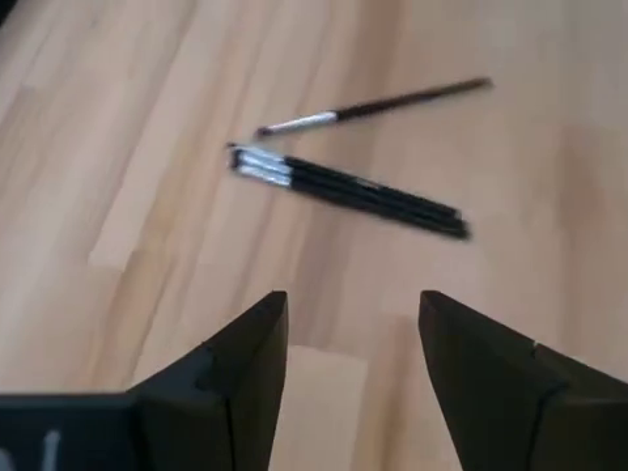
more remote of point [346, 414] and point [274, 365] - point [346, 414]
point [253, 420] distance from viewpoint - 7.1 centimeters
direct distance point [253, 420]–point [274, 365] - 1.6 centimeters
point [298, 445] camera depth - 19.6 centimeters
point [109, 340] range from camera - 21.7 centimeters
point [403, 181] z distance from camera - 24.5 centimeters
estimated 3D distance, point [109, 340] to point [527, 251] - 22.6 centimeters
